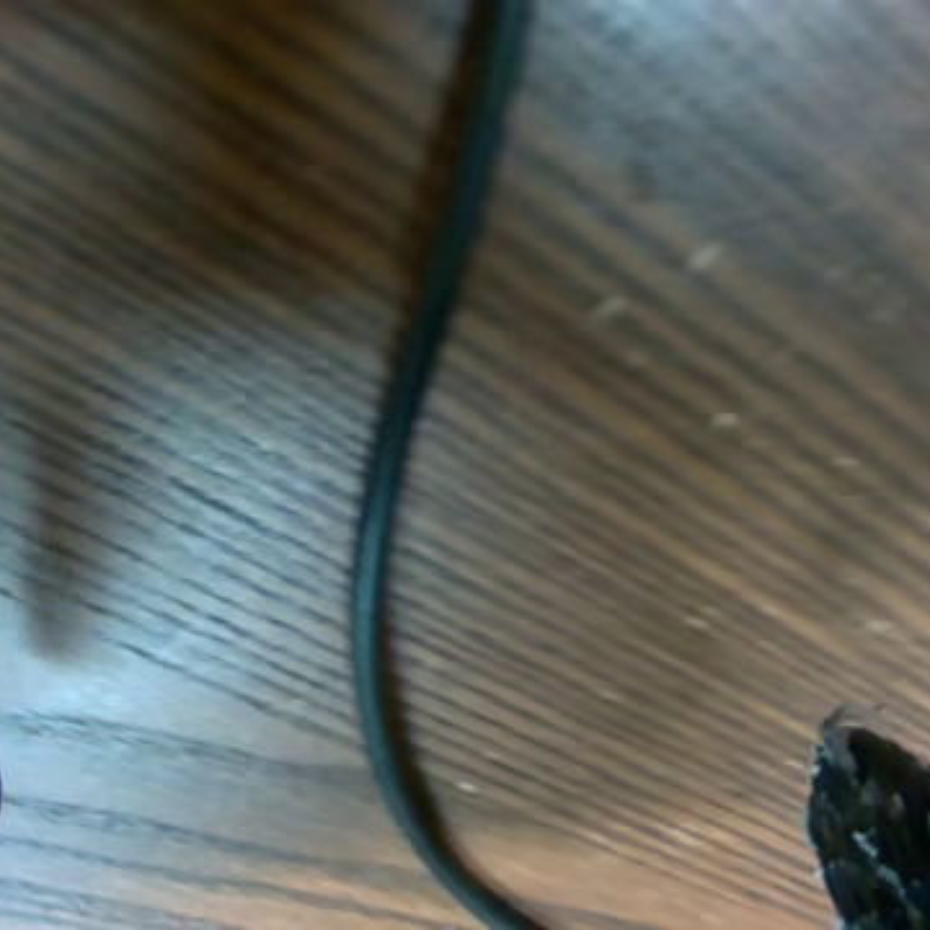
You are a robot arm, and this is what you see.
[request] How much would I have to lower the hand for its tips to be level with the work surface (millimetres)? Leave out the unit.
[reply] 18
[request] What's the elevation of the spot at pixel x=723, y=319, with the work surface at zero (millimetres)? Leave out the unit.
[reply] 0
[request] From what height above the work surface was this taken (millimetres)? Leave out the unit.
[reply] 87
